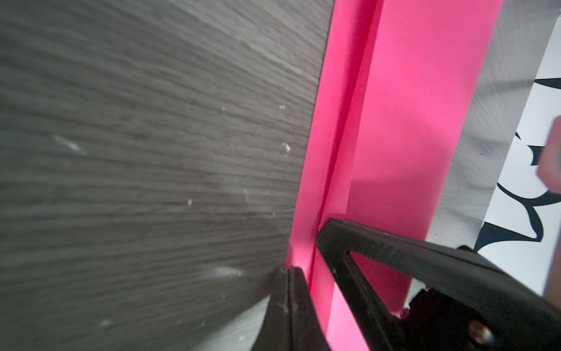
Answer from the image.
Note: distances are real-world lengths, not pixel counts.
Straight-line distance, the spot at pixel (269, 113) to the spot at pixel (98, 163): 50 millimeters.
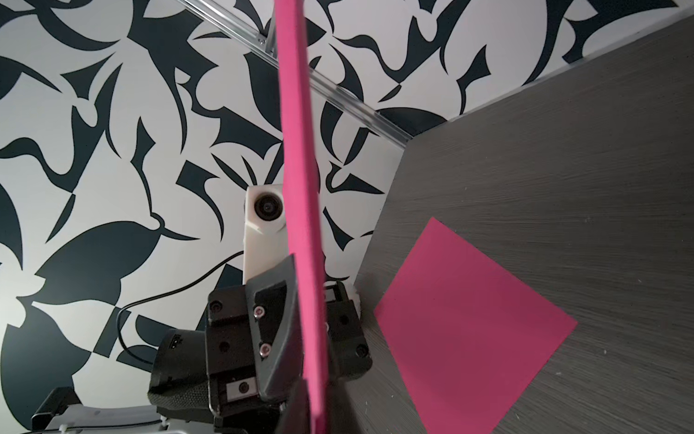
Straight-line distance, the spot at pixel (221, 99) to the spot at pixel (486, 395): 706 millimeters.
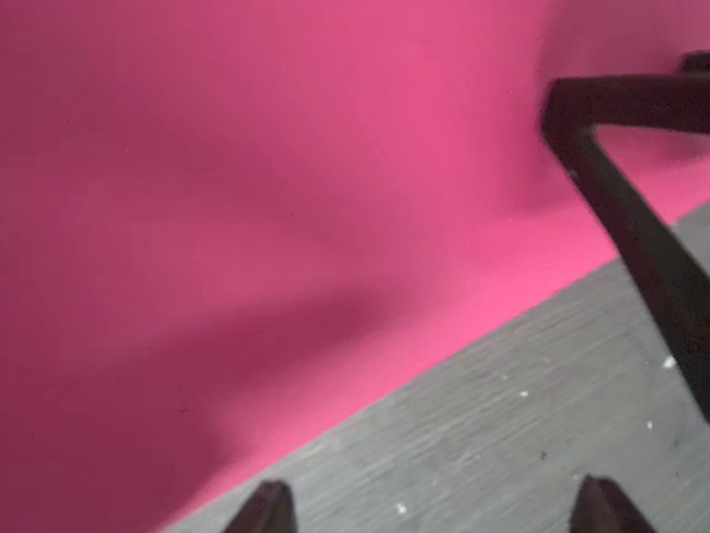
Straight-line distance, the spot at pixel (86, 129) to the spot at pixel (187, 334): 37 millimeters.
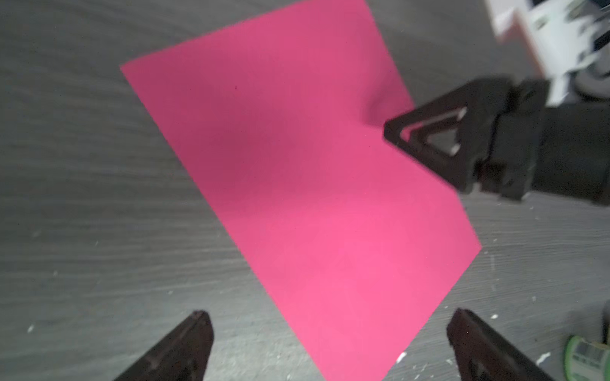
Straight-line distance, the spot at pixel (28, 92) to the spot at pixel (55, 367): 141 millimeters.
